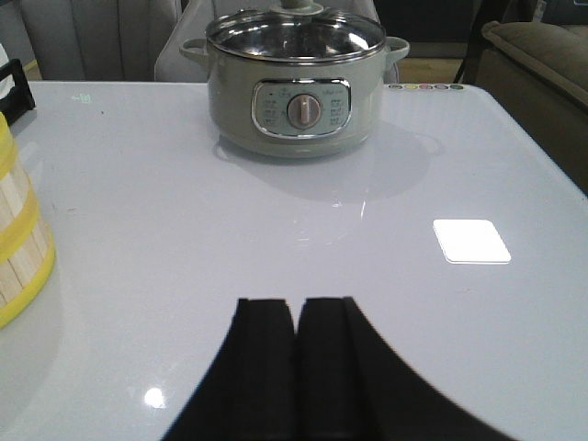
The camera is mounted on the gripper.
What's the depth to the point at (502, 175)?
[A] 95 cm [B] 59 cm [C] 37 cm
B

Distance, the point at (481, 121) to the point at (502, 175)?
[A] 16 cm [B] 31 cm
A

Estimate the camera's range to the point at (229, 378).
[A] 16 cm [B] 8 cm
B

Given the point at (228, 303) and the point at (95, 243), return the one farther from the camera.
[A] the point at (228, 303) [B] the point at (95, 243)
B

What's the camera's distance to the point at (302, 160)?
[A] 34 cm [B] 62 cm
B

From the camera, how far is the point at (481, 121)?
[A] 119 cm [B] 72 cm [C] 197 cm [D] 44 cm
B

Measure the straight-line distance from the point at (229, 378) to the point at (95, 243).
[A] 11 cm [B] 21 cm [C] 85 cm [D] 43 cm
D

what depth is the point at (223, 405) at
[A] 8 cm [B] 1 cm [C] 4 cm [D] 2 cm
A

